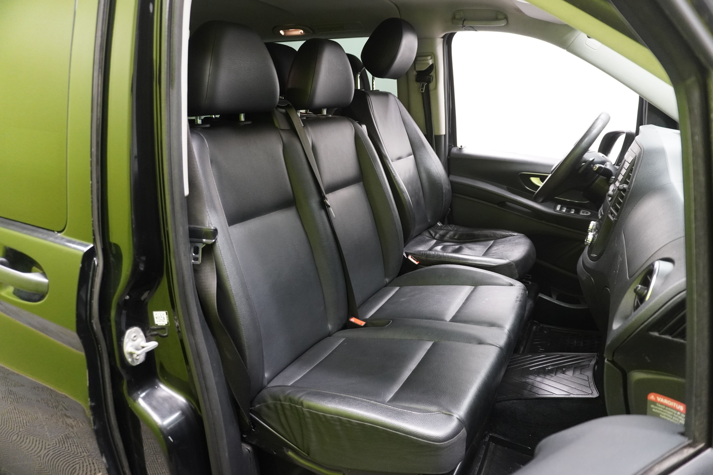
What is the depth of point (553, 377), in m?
1.499
